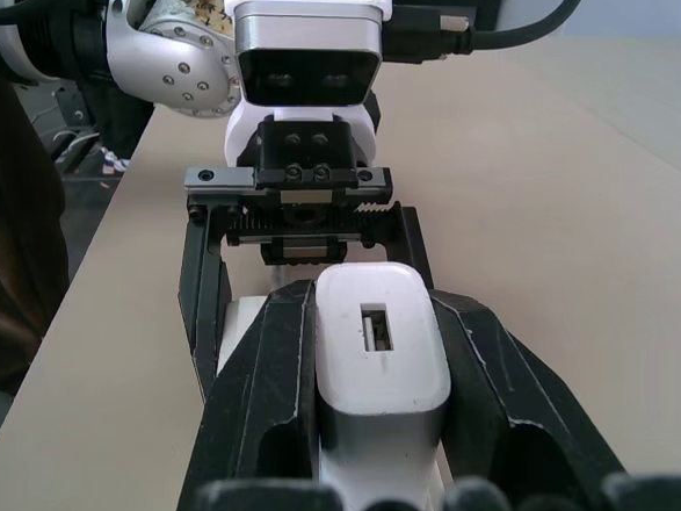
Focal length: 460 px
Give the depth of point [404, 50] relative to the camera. 0.164 m
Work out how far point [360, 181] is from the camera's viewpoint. 0.164 m
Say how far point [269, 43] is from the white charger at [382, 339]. 0.083 m
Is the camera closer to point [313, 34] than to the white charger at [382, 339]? No
